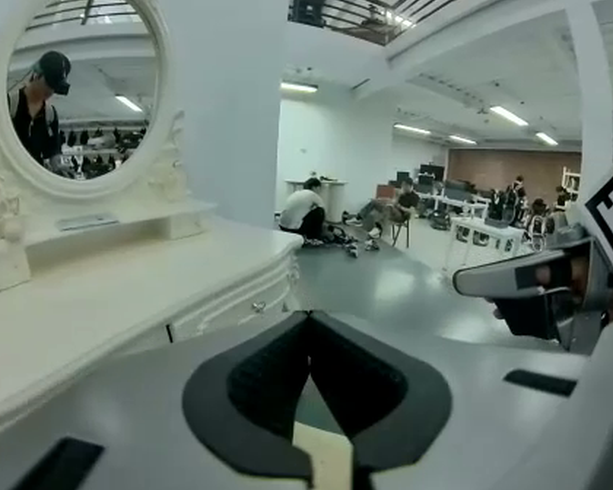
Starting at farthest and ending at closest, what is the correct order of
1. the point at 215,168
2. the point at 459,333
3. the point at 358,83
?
the point at 358,83
the point at 459,333
the point at 215,168

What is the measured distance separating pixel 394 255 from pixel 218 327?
8.500 feet

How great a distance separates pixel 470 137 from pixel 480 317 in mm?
5349

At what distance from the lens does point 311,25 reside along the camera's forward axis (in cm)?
196.1

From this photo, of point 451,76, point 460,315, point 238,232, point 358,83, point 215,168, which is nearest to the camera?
point 238,232

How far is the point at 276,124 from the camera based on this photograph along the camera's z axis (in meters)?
0.991

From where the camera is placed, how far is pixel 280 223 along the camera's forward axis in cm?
266.5

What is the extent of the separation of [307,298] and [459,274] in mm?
1622

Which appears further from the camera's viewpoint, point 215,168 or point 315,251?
point 315,251

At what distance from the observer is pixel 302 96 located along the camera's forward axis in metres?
3.254

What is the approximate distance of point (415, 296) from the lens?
5.955ft

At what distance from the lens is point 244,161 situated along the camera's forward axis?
3.123ft

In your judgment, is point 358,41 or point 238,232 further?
point 358,41

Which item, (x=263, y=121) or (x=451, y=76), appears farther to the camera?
(x=451, y=76)

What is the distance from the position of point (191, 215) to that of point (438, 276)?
236.7cm

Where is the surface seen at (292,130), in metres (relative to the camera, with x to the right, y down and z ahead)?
(-0.237, -1.926, 3.383)

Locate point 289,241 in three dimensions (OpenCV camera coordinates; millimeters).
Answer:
(-53, -11, 691)

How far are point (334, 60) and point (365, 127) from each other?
155.8 cm

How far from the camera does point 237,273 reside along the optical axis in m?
0.473

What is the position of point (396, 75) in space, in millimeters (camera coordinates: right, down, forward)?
(1274, -2318, 2370)

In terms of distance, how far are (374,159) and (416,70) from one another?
194.7cm

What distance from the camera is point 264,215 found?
1104 mm

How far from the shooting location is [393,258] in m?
2.580
